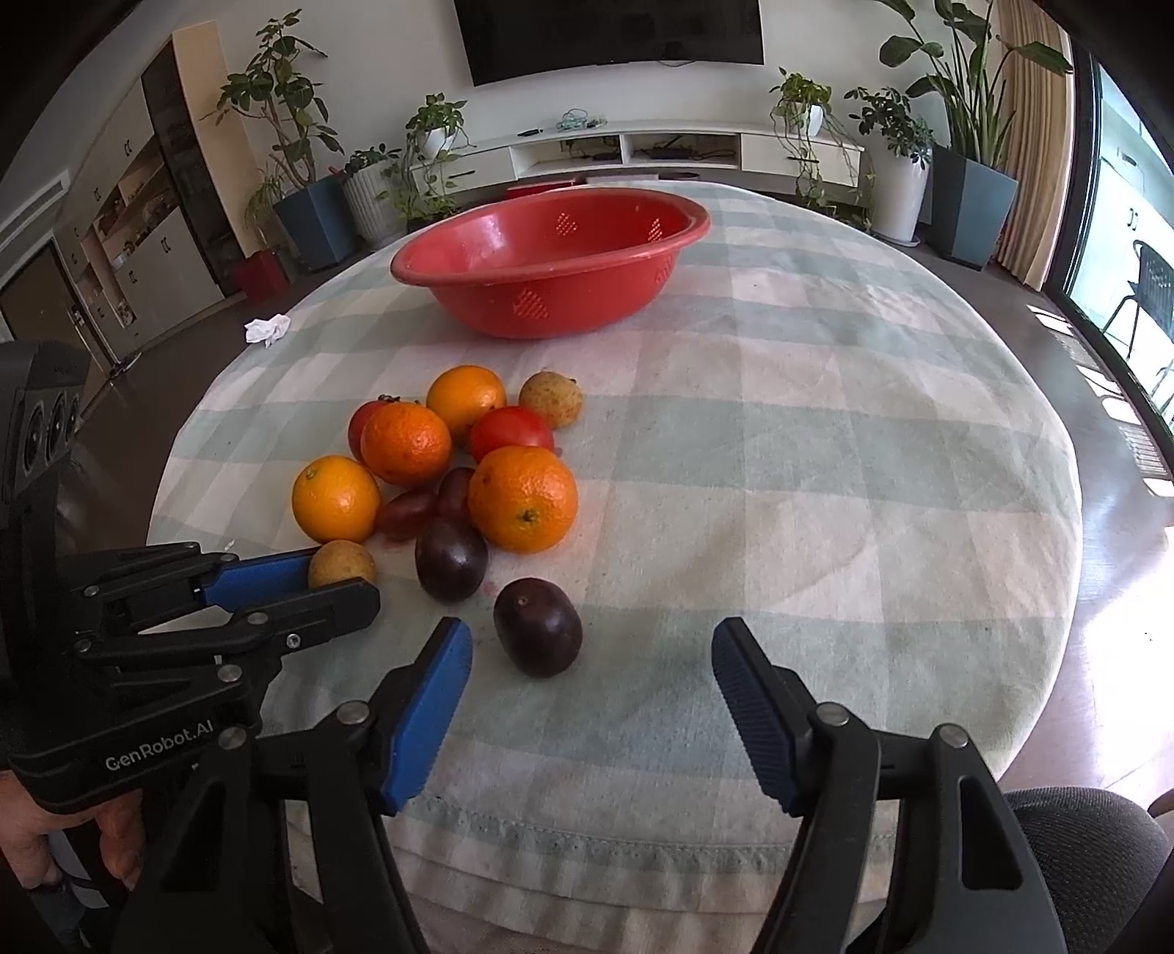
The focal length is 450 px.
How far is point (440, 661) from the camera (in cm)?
9.3
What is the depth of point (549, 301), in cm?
20.4
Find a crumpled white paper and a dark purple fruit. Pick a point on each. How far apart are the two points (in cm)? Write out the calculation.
Crumpled white paper: pixel (265, 328), depth ≈ 32.4 cm
Dark purple fruit: pixel (538, 625), depth ≈ 12.3 cm
Difference in the image plane ≈ 36.1 cm
Depth difference = 32.4 - 12.3 = 20.1 cm
Distance = √(difference in the image plane² + depth difference²) = √(36.1² + 20.1²) = 41.3 cm
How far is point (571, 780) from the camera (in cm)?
11.2
